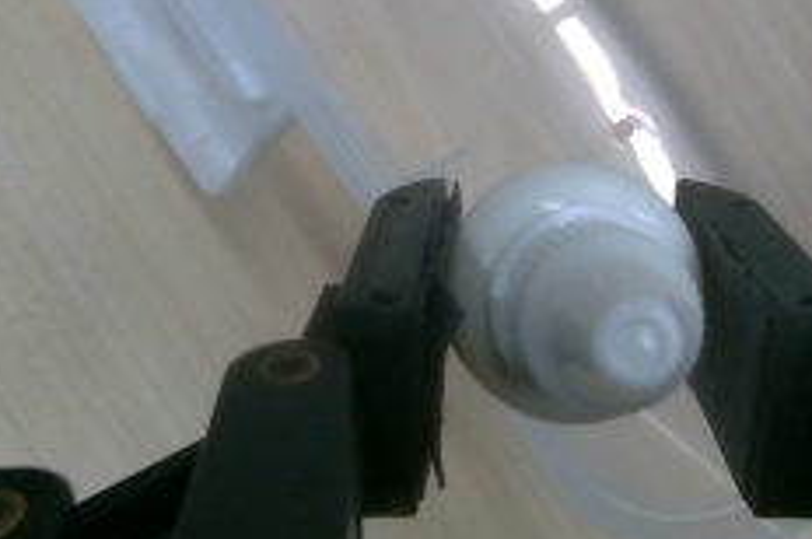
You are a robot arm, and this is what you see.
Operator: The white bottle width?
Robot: 2.7 cm.
